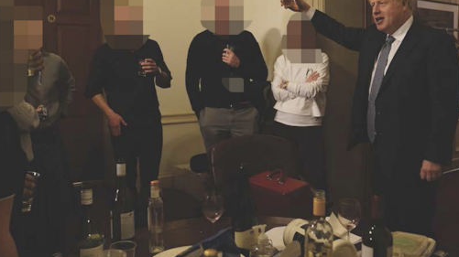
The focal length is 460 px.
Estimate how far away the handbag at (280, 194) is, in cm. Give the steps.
Edges: (251, 194), (313, 194)
Actual size ≈ 29.1 cm
Size in the image = 313 - 251 = 62 px
Distance = focal length × actual size / size in the image = 460 × 29.1 / 62 = 215.9 cm
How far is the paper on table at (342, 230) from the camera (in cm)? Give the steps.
Edges: (326, 217), (356, 244)
Actual size ≈ 13.3 cm
Size in the image = √((356 - 326)² + (244 - 217)²) = 40 px
Distance = focal length × actual size / size in the image = 460 × 13.3 / 40 = 152.9 cm
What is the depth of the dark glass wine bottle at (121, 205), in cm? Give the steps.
Edges: (123, 160), (122, 240)
Actual size ≈ 27.7 cm
Size in the image = √((123 - 122)² + (240 - 160)²) = 80 px
Distance = focal length × actual size / size in the image = 460 × 27.7 / 80 = 159.3 cm
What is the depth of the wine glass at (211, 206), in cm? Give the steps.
Edges: (218, 191), (212, 229)
Actual size ≈ 13.4 cm
Size in the image = √((218 - 212)² + (229 - 191)²) = 38 px
Distance = focal length × actual size / size in the image = 460 × 13.4 / 38 = 162.2 cm
